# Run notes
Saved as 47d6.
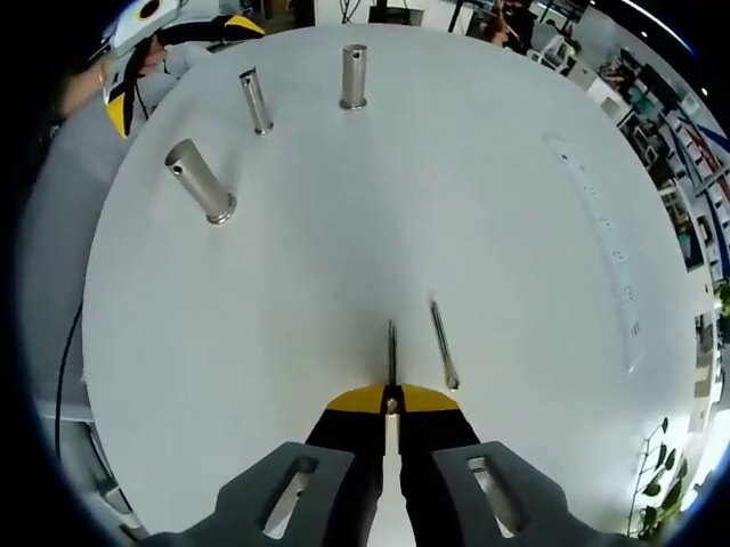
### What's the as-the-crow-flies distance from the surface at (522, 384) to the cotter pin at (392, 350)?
Approx. 9.2 centimetres.

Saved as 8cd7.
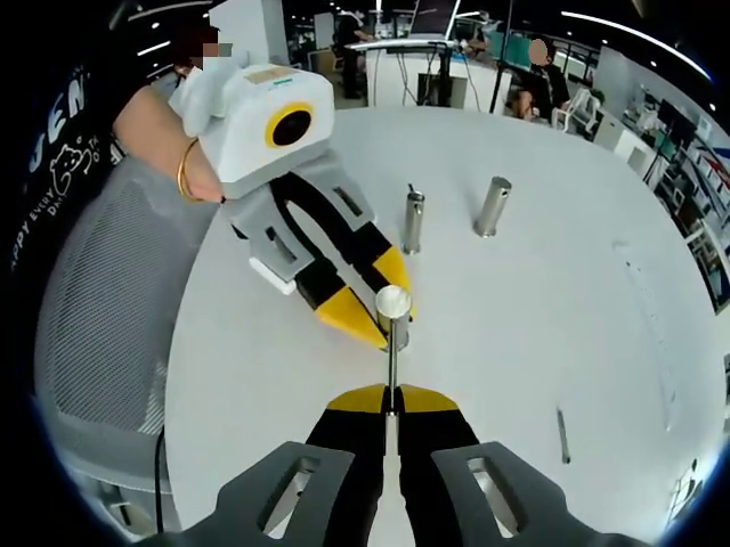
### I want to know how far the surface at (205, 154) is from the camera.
Approx. 9.4 centimetres.

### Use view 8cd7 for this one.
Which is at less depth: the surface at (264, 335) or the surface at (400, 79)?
The surface at (264, 335).

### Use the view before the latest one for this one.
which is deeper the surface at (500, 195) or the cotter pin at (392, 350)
The surface at (500, 195).

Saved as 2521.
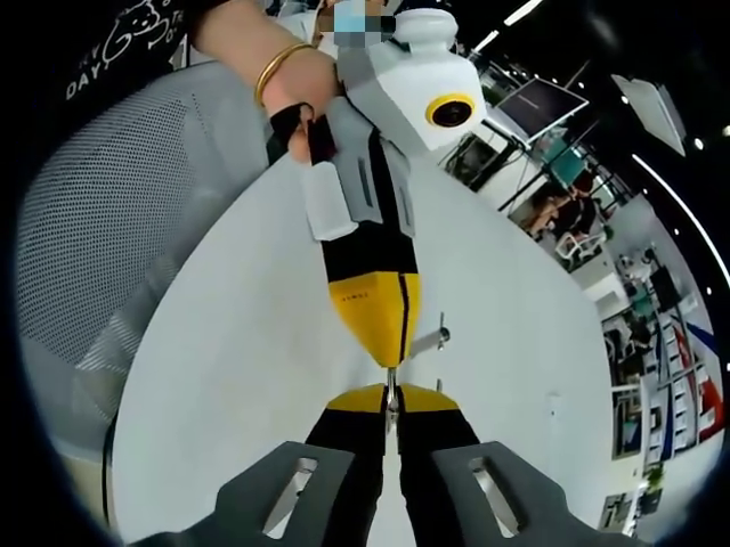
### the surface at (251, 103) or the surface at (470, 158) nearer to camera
The surface at (251, 103).

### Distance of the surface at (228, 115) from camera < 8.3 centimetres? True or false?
False.

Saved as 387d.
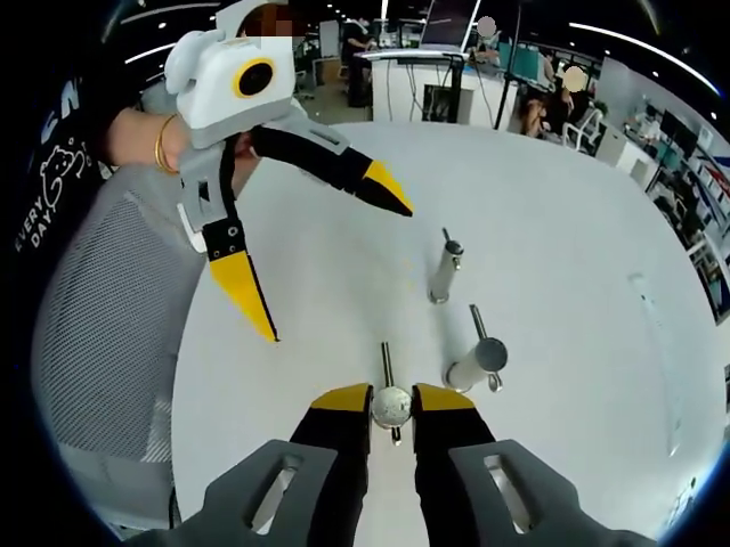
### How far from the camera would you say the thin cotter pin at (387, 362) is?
Approx. 17.0 centimetres.

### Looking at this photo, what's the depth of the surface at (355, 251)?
Approx. 23.2 centimetres.

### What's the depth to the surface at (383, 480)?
Approx. 12.1 centimetres.

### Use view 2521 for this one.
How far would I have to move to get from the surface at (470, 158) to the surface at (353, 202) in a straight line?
Approx. 249.4 centimetres.

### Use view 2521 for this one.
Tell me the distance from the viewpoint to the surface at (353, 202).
Approx. 9.1 centimetres.

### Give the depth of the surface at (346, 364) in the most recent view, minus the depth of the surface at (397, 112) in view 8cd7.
-25.7 centimetres.

